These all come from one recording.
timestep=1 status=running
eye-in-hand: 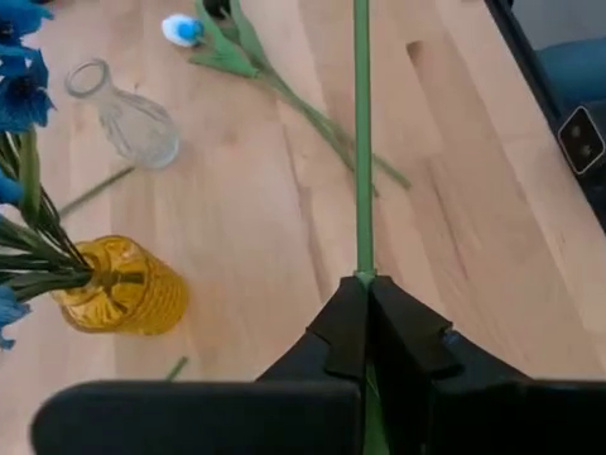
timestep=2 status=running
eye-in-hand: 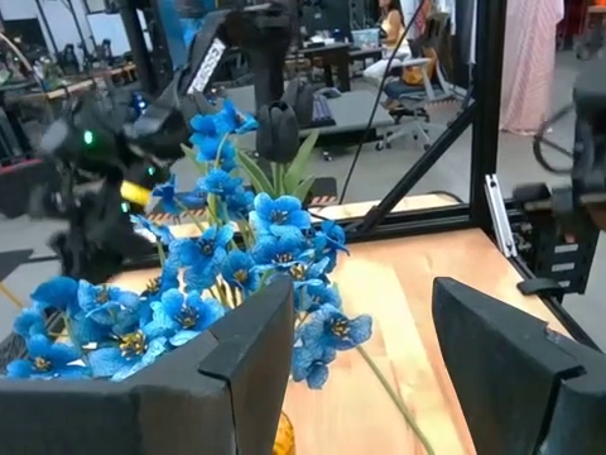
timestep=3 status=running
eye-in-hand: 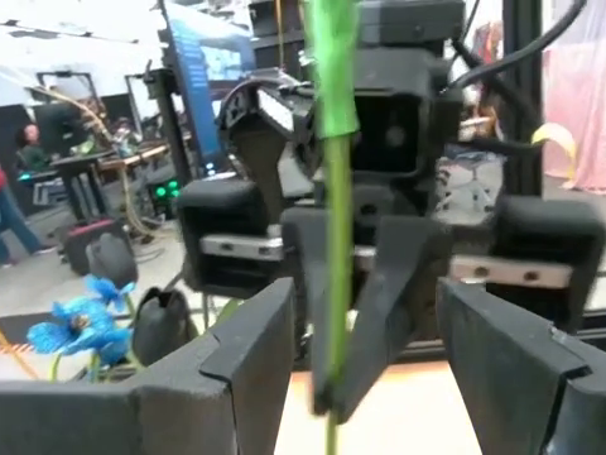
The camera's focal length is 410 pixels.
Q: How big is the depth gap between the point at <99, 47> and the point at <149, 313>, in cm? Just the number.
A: 491.2
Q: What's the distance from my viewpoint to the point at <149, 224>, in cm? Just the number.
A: 499.9
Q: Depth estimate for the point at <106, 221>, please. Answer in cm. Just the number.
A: 407.5
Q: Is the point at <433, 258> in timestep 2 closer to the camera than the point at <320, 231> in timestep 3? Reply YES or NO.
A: NO
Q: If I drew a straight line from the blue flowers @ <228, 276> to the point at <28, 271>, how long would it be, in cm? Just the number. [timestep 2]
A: 311.8
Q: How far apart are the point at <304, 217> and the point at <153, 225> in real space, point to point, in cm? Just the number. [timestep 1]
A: 15.0
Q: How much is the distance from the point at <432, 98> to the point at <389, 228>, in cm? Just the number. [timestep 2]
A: 335.0
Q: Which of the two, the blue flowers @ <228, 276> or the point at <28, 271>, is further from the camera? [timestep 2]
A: point at <28, 271>
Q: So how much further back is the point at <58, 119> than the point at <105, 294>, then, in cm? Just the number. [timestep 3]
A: 369.9
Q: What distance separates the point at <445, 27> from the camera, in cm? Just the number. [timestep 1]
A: 40.9
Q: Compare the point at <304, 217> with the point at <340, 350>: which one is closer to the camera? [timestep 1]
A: point at <340, 350>
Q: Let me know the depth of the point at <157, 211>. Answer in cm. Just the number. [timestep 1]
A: 40.8
